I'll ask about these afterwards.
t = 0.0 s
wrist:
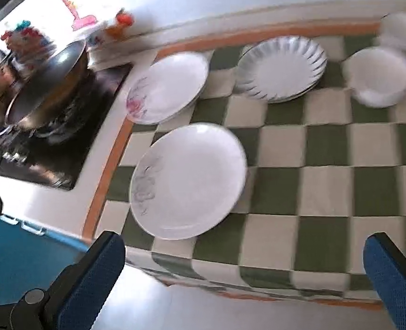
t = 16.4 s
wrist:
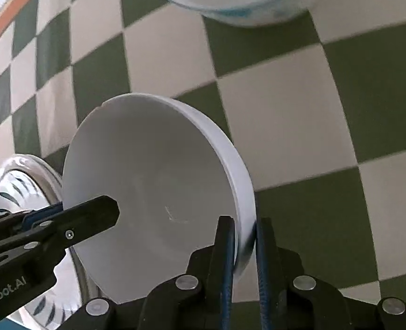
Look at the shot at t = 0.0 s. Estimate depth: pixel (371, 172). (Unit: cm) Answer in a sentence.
Pixel (371, 172) is at a depth of 38.4 cm.
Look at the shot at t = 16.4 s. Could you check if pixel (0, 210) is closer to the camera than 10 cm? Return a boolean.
false
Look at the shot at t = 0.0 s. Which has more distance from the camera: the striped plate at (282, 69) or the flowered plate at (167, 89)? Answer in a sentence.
Between the flowered plate at (167, 89) and the striped plate at (282, 69), the object deeper in the scene is the flowered plate.
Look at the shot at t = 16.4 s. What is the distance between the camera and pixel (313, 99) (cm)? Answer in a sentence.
From where the picture was taken, pixel (313, 99) is about 17.3 cm away.
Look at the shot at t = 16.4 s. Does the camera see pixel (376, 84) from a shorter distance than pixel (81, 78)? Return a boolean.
true
